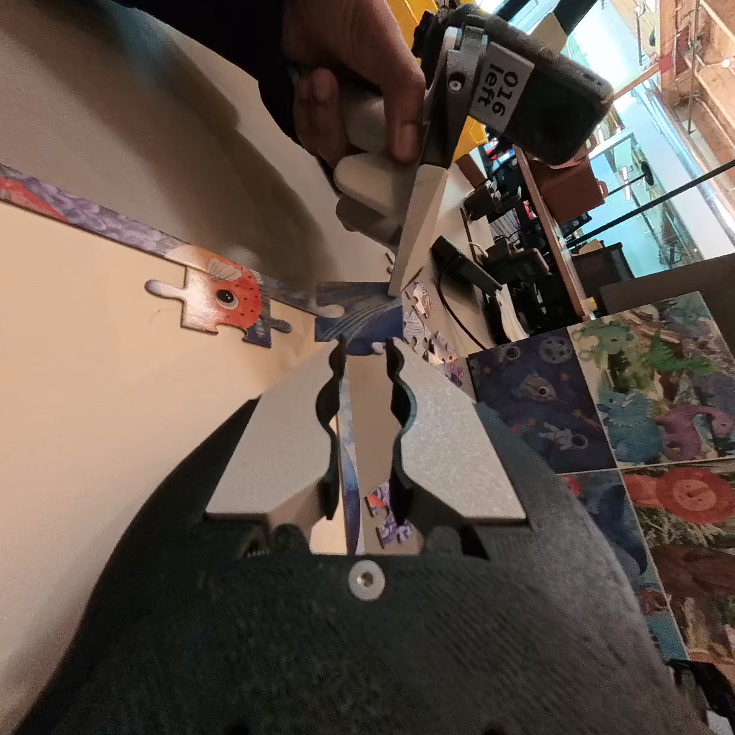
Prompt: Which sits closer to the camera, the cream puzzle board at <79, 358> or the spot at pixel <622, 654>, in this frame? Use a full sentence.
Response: Of the cream puzzle board at <79, 358> and the spot at pixel <622, 654>, the one in front from the camera's view is the spot at pixel <622, 654>.

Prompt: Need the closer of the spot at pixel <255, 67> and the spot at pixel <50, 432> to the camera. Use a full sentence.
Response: Between the spot at pixel <50, 432> and the spot at pixel <255, 67>, the nearer to the camera turns out to be the spot at pixel <50, 432>.

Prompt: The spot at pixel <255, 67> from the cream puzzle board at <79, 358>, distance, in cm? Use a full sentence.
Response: The segment joining the spot at pixel <255, 67> and the cream puzzle board at <79, 358> has a length of 19.6 centimetres.

